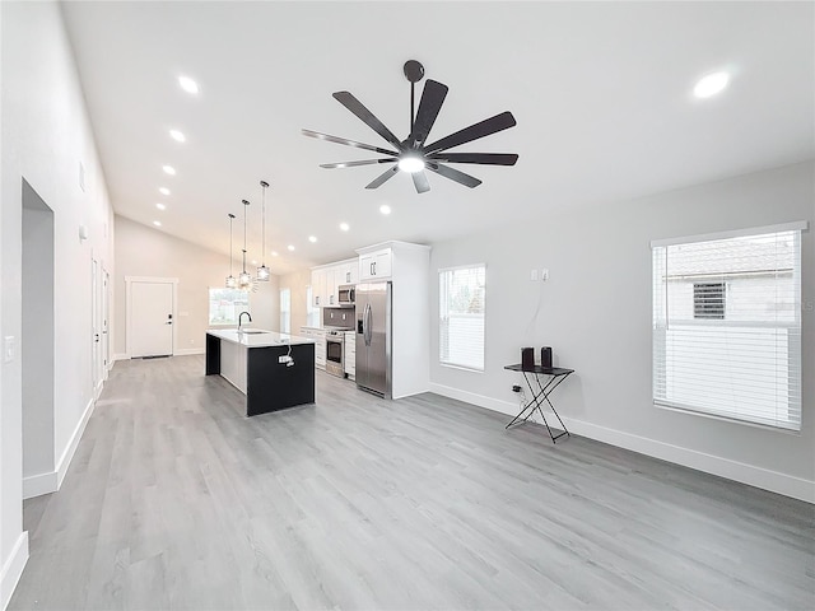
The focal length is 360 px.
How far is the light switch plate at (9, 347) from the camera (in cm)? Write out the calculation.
Opposite edges: (9, 335), (9, 362)
Real size ≈ 13.6 cm
Size in the image = 362 - 335 = 27 px
Distance from the camera = focal length * real size / size in the image = 360 * 13.6 / 27 = 181.3 cm
